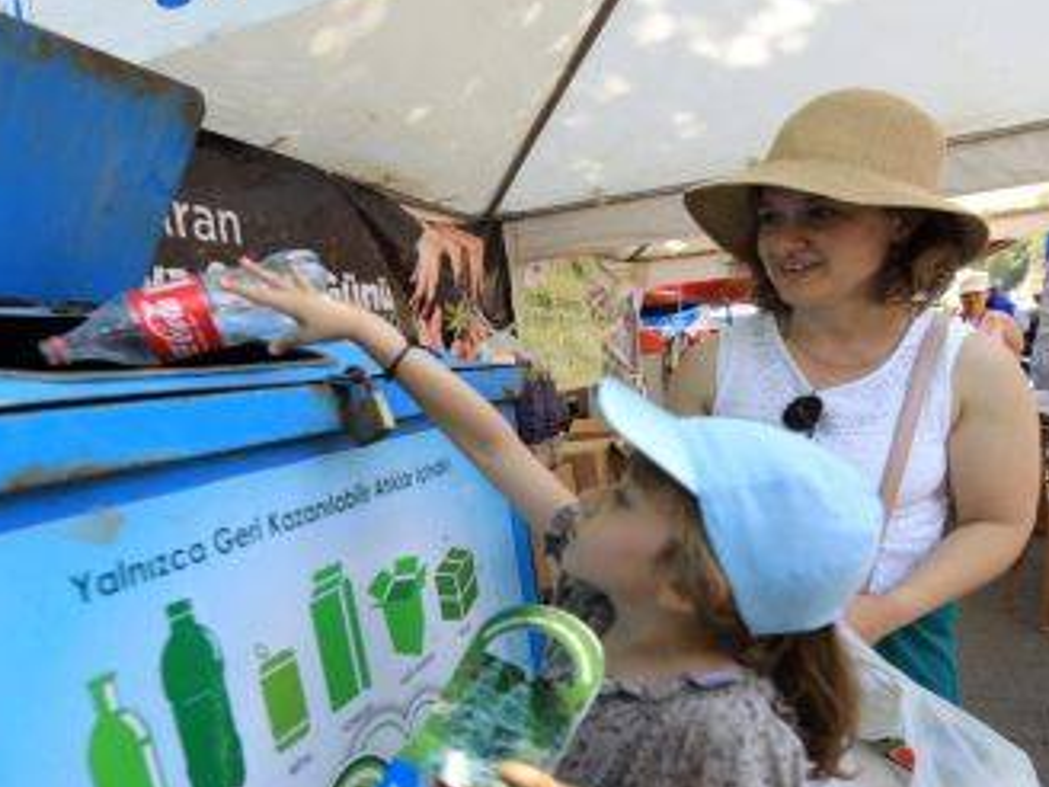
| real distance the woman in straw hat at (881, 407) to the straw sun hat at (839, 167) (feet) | 1.1 |
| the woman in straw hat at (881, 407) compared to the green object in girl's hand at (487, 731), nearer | green object in girl's hand |
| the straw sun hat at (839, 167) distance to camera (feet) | 5.0 |
